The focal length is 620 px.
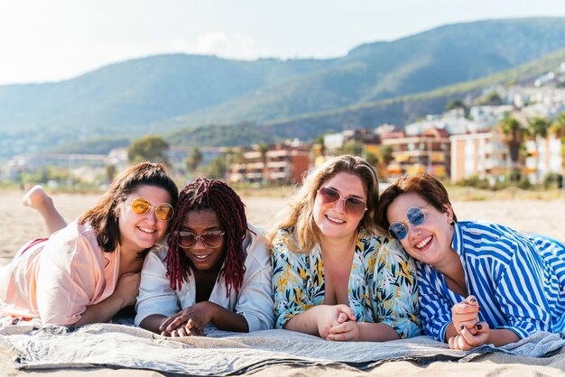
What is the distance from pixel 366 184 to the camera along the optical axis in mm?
3875

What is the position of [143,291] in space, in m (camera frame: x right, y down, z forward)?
(-0.86, 0.64, 3.85)

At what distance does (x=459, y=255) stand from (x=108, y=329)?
2057 millimetres

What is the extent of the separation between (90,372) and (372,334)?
1.57m

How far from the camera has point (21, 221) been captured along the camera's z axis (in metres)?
14.4

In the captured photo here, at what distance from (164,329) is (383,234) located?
142 centimetres

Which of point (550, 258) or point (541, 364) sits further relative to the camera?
point (550, 258)

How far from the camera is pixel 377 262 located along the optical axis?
3.75 metres

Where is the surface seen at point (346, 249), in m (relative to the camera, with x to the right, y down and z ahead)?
(0.40, 0.38, 3.87)

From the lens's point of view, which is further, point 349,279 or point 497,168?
point 497,168

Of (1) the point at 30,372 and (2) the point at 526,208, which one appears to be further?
(2) the point at 526,208

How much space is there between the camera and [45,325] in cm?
365

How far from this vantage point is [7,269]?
14.4ft

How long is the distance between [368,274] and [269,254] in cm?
65

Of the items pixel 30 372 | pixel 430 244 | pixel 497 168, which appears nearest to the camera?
pixel 30 372

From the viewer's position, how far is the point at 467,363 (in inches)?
118

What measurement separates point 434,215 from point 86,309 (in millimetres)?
2192

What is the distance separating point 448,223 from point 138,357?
1.87 metres

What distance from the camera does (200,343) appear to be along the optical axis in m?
3.32

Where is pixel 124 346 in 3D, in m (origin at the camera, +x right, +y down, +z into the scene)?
(-0.82, 0.82, 3.21)

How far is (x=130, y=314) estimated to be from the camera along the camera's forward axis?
421 cm

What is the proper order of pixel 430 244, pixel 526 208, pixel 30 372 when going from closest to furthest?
pixel 30 372
pixel 430 244
pixel 526 208

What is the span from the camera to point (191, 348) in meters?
3.24
